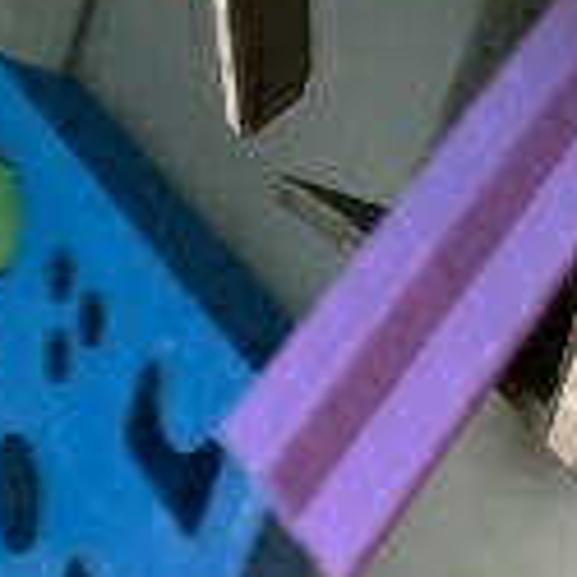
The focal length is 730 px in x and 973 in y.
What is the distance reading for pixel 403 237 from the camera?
0.18 m

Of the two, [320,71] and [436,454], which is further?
[320,71]

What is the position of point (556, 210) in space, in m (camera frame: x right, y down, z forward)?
(0.065, -0.014, 0.173)

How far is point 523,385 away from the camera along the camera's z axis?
18.2 cm

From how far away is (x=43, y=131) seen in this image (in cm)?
33.6

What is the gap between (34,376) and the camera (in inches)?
13.23

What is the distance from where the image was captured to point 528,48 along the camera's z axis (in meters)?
0.20

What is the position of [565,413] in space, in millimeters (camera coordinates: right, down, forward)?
(53, 18, 132)

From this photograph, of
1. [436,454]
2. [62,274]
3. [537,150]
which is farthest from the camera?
[62,274]

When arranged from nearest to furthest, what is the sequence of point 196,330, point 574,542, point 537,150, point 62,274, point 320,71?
point 537,150 → point 574,542 → point 196,330 → point 320,71 → point 62,274

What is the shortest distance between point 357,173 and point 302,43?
5.77 inches

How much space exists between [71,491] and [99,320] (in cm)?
5.7

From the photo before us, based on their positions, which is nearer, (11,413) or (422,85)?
(422,85)

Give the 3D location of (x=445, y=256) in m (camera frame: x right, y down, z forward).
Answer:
(0.039, -0.006, 0.178)

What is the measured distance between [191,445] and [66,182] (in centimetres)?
11.0

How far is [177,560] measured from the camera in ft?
0.90

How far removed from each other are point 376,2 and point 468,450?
135mm

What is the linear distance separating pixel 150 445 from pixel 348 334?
0.502ft

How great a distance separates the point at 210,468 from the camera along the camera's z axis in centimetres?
31.0

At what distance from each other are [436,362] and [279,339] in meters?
0.13

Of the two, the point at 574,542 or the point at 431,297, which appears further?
the point at 574,542

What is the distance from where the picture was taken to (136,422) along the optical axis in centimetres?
30.2

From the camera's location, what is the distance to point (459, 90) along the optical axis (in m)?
0.26
